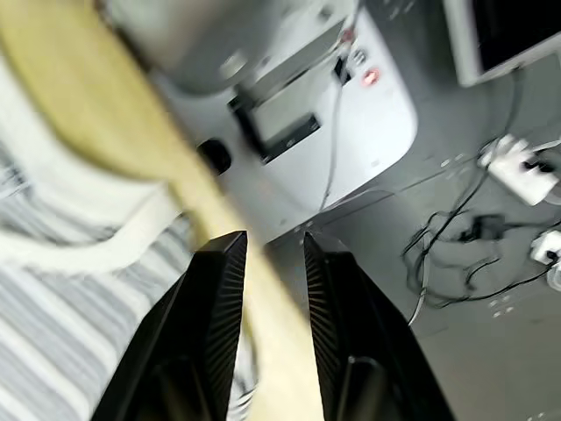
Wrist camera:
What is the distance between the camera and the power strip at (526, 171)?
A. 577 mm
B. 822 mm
B.
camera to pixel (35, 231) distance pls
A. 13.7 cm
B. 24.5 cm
A.
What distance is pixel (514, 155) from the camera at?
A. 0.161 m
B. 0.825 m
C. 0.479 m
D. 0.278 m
B.
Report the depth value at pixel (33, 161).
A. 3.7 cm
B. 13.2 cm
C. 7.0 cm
B.
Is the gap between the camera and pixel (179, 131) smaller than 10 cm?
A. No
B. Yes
A.
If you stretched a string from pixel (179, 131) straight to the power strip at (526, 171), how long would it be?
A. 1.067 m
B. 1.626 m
A.
